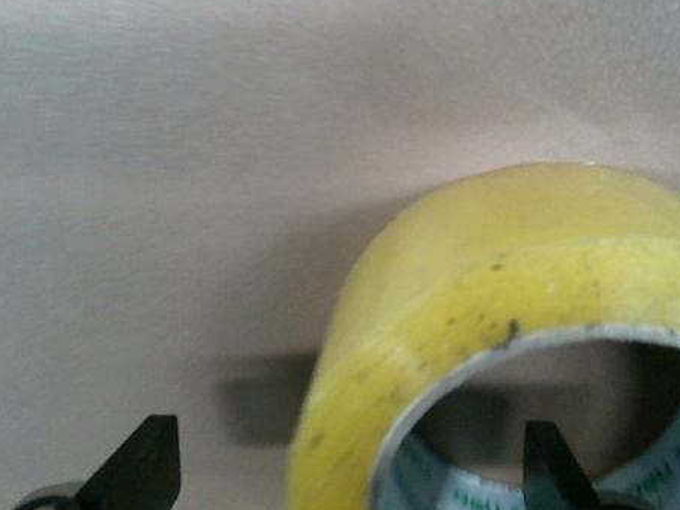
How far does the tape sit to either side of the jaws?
3.2 cm to the right.
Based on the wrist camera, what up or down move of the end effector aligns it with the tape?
6.4 cm up.
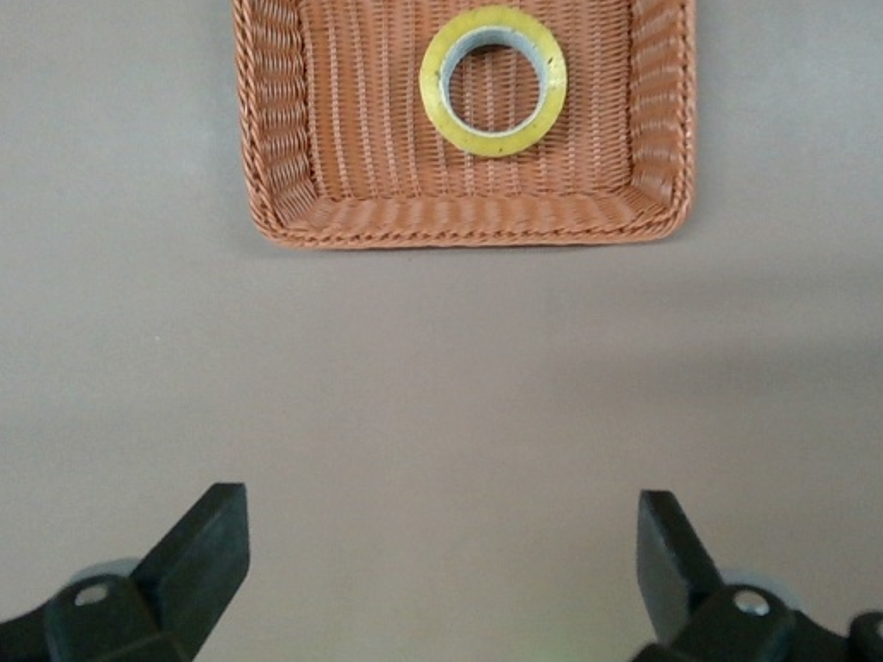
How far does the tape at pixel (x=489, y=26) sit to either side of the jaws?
1.3 cm to the right.
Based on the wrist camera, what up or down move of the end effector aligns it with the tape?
21.9 cm up.
